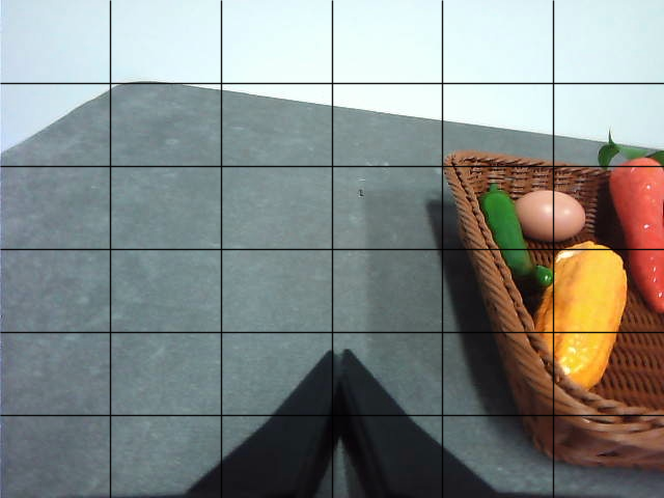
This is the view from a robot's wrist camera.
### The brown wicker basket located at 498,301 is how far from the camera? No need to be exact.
Roughly 26 cm.

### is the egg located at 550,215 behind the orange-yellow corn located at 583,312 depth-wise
yes

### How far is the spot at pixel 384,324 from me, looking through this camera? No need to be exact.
About 33 cm.

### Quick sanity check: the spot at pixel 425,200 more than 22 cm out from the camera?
yes

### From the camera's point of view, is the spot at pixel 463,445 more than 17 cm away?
yes

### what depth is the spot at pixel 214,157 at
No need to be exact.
Approximately 54 cm.

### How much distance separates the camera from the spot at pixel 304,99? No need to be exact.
Estimated at 75 cm.

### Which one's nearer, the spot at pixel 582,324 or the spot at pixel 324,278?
The spot at pixel 582,324, by the look of it.

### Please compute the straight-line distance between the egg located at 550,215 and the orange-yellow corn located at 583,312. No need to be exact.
About 16 cm.

